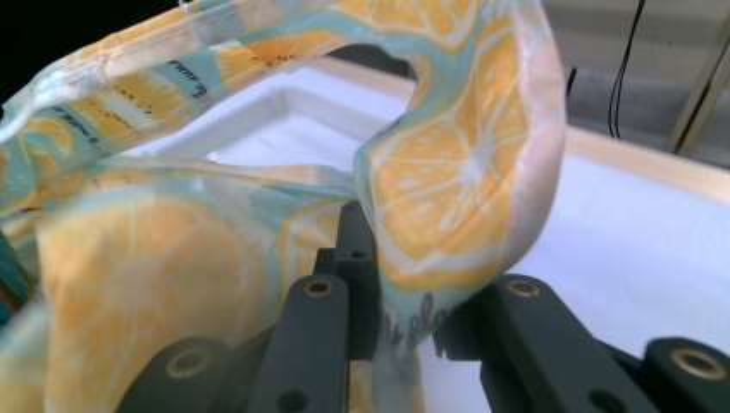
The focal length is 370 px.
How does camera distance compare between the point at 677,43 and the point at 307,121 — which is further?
the point at 677,43

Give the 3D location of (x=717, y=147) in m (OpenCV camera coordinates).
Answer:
(1.148, -0.196, 1.206)

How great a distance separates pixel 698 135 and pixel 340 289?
157.1 centimetres

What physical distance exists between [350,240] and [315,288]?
19mm

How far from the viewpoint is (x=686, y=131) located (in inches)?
46.25

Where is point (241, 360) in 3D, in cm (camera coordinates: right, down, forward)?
(-2.0, 2.5, 6.1)

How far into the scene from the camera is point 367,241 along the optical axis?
0.091 meters

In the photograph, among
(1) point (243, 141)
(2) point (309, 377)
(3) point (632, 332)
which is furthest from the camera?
(1) point (243, 141)

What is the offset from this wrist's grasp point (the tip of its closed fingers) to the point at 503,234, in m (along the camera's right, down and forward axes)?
(0.018, -0.003, -0.041)

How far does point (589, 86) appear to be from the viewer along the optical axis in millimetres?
1354

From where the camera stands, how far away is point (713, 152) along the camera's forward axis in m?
1.194

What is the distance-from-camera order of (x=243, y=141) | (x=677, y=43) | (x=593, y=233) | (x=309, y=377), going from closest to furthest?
(x=309, y=377) < (x=593, y=233) < (x=243, y=141) < (x=677, y=43)

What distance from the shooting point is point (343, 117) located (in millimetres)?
409

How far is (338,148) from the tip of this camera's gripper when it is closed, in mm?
302

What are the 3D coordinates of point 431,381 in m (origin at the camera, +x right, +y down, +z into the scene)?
(0.039, 0.099, 0.212)

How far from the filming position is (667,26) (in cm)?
105.1

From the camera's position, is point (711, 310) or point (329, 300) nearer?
point (329, 300)

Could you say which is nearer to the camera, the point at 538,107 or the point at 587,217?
the point at 538,107

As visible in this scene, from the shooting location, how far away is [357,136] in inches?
15.91

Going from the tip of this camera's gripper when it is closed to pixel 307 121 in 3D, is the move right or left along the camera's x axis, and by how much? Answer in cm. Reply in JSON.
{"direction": "left", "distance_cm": 7.8}

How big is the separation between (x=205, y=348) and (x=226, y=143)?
42.0cm

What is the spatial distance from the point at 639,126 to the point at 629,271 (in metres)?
1.384

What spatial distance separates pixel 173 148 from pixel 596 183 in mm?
414

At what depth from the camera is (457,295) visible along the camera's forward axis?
0.246 feet

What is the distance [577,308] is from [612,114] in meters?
1.434

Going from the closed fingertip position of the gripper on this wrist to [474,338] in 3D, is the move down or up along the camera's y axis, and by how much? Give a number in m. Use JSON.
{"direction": "down", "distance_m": 0.020}

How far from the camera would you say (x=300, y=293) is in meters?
0.072
